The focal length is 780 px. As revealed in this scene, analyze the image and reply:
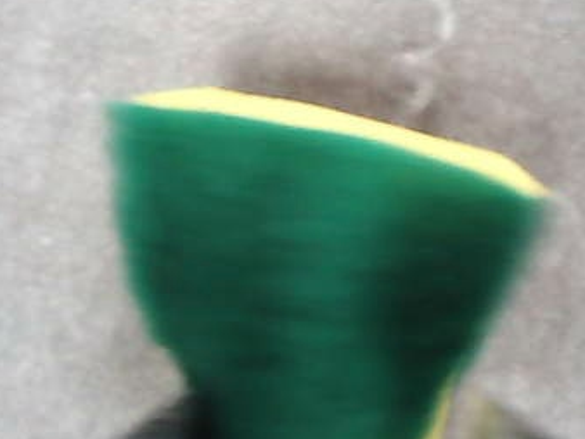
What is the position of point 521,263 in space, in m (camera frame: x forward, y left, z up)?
(0.145, -0.043, -0.008)

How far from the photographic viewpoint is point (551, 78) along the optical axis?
0.145 meters

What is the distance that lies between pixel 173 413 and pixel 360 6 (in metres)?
0.082

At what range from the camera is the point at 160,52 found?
154 millimetres

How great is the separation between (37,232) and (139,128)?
48mm

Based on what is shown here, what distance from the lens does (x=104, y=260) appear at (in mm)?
155

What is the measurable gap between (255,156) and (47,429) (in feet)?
0.260

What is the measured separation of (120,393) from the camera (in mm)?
155

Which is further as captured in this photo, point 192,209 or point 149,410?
point 149,410

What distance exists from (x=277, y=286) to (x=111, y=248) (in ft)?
0.169

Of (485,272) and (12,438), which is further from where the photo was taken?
(12,438)

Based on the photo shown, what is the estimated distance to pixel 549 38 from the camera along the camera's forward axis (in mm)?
145

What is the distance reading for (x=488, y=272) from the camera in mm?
119

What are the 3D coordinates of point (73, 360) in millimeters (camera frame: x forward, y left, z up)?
(156, 43, -28)

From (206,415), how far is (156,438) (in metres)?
0.015

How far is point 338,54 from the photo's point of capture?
0.491ft

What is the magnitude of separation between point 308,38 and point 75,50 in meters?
0.046

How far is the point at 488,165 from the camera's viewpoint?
14.6 cm

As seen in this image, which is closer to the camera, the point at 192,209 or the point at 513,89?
the point at 192,209

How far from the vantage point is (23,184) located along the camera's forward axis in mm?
158

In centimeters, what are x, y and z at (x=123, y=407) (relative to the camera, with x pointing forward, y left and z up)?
(15.4, 3.3, -3.7)
